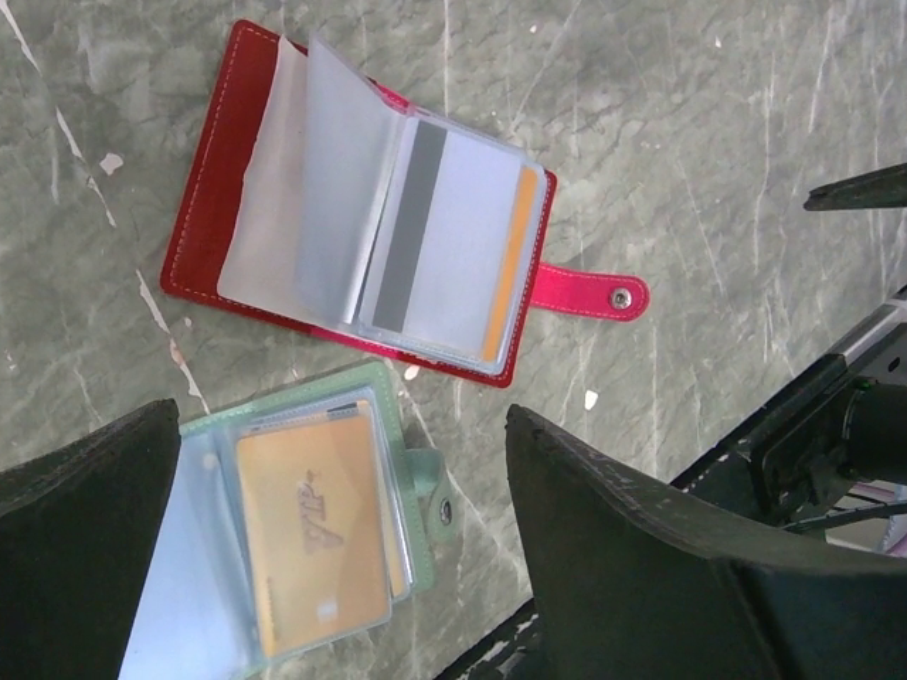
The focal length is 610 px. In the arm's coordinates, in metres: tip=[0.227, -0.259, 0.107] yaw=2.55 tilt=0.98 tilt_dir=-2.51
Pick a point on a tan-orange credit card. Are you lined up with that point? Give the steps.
Tan-orange credit card: at (306, 463)
Spot straight below the gripper: (238, 391)
Gap right in the image ≈ 0.025 m
Gap up in the image ≈ -0.028 m
Image right, in the arm's axes = (cos(yaw), sin(yaw)) = (cos(2.55), sin(2.55)) = (-0.830, 0.558)
Image up, in the arm's axes = (-sin(yaw), cos(yaw)) = (-0.558, -0.830)
Move = gap right · image right + gap up · image up = 0.025 · (-0.830, 0.558) + (-0.028) · (-0.558, -0.830) = (-0.005, 0.037) m
Target = tip + move = (0.227, -0.259) + (-0.005, 0.037) = (0.222, -0.222) m
Length of the move = √((-0.005)² + 0.037²) = 0.037 m
Lined up (within 0.02 m)? 0.037 ≥ 0.02, so no
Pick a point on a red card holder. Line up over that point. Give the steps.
Red card holder: at (603, 296)
Spot straight below the gripper: (238, 391)
Gap right in the image ≈ 0.163 m
Gap up in the image ≈ 0.042 m
Image right, in the arm's axes = (cos(yaw), sin(yaw)) = (cos(2.55), sin(2.55)) = (-0.830, 0.558)
Image up, in the arm's axes = (-sin(yaw), cos(yaw)) = (-0.558, -0.830)
Move = gap right · image right + gap up · image up = 0.163 · (-0.830, 0.558) + 0.042 · (-0.558, -0.830) = (-0.159, 0.056) m
Target = tip + move = (0.227, -0.259) + (-0.159, 0.056) = (0.068, -0.203) m
Length of the move = √((-0.159)² + 0.056²) = 0.169 m
Lined up to begin with (within 0.02 m)? 0.169 ≥ 0.02, so no
